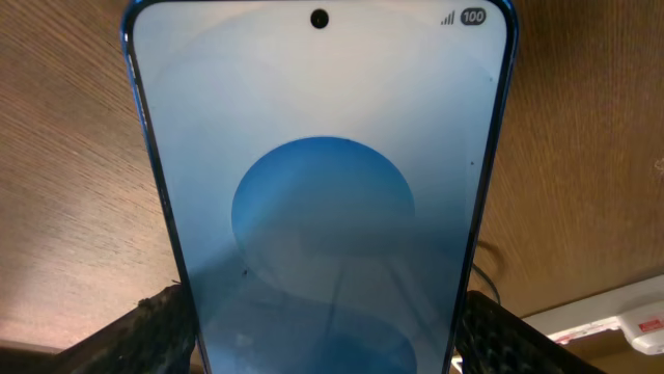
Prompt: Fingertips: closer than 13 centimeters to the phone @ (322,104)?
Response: yes

